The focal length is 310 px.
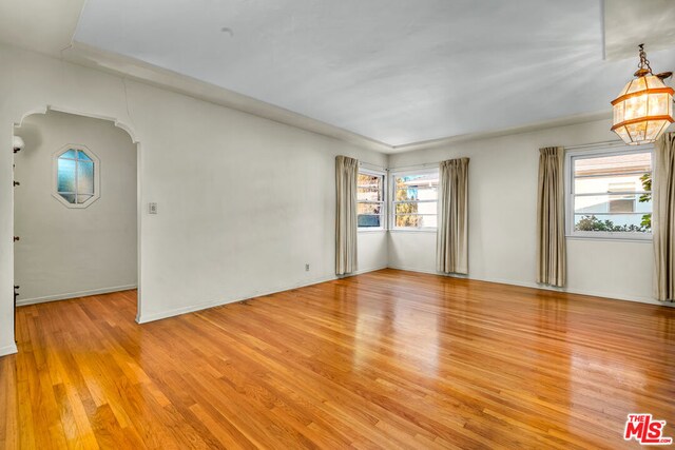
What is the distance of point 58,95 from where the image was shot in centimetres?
291

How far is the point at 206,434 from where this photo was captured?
1.70m

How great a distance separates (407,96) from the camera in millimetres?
3893

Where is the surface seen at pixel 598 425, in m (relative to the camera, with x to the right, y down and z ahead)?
(1.51, 1.16, 1.78)

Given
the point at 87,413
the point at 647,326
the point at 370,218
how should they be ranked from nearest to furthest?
the point at 87,413 < the point at 647,326 < the point at 370,218

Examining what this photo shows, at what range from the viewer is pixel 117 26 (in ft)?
8.09

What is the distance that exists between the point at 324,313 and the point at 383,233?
12.0ft

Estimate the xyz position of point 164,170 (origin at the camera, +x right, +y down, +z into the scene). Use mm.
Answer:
(-2050, -648, 3625)

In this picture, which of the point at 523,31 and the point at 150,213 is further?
the point at 150,213

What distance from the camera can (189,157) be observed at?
12.6ft

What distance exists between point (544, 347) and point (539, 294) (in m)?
2.34

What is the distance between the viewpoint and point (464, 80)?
11.2 ft

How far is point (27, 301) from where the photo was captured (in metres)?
4.13

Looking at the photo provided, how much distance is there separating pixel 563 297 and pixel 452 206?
235 centimetres

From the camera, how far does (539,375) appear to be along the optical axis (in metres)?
2.34

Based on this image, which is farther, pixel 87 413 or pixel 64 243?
pixel 64 243

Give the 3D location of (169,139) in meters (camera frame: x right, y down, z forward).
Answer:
(-2.01, -1.02, 3.67)

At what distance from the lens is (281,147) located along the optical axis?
495 centimetres

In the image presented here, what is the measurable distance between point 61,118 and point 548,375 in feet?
21.4

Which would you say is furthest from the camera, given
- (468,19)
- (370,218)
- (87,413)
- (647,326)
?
(370,218)

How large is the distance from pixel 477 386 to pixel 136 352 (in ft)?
9.28

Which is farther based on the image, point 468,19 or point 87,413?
point 468,19

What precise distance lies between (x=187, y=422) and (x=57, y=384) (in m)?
1.18
